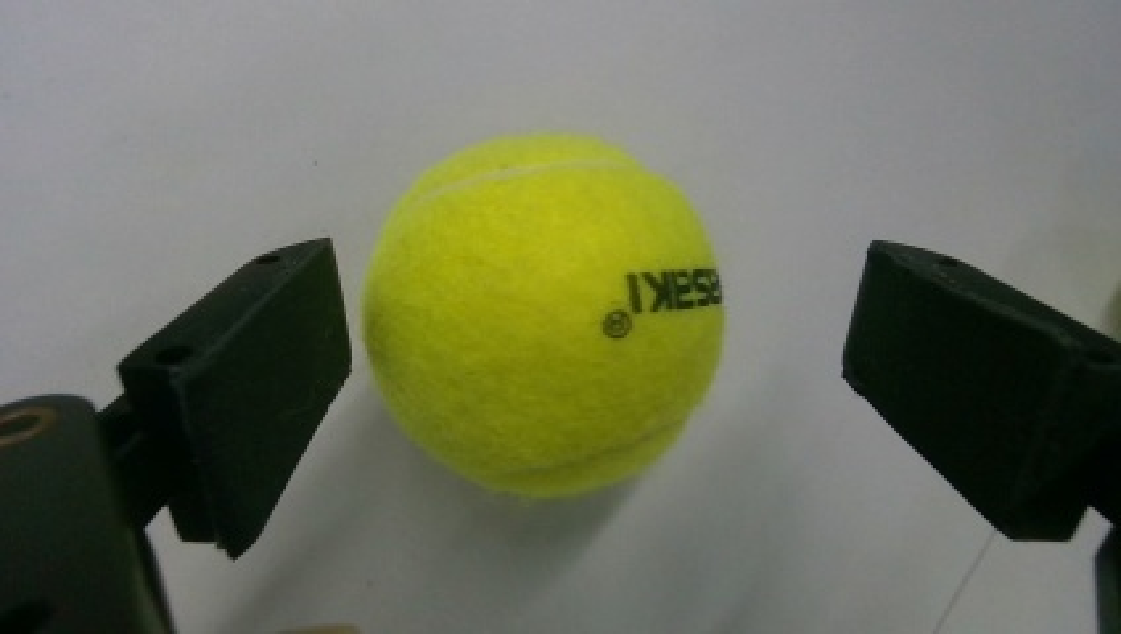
The tennis ball @ 545,313 has a width of 0.056 meters.
